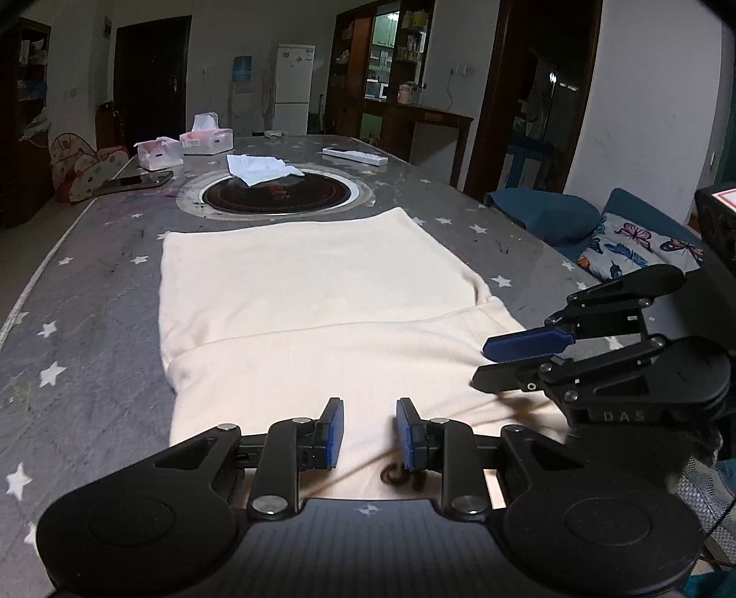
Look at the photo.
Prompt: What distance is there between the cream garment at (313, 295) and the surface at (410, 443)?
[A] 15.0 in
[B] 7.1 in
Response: B

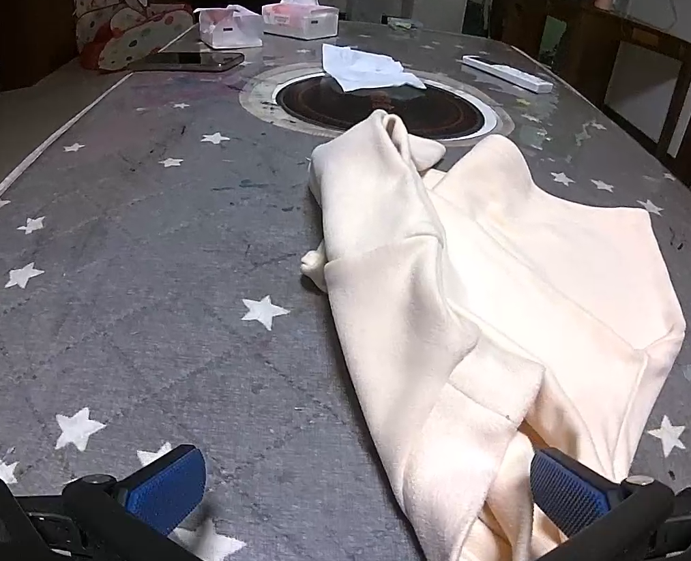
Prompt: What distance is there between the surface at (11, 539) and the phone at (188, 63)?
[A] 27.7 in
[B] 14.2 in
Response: A

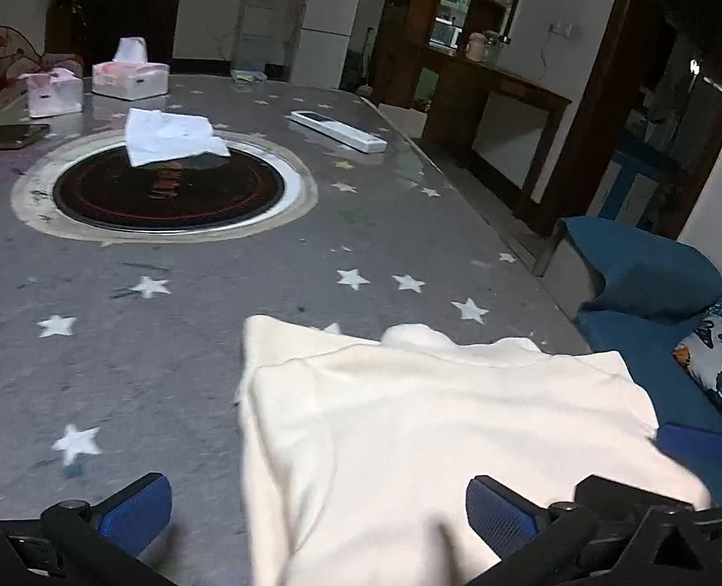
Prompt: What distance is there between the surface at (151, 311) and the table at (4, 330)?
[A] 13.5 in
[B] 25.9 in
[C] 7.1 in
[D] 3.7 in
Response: D

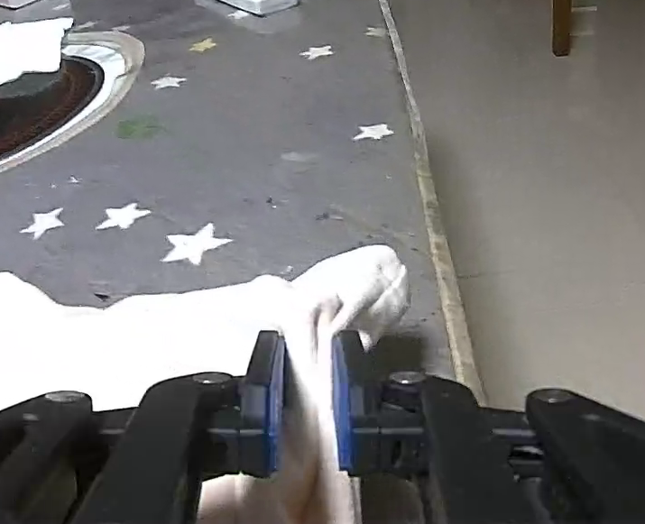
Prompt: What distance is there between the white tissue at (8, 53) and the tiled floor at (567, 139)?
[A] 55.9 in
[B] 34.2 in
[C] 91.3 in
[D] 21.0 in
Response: A

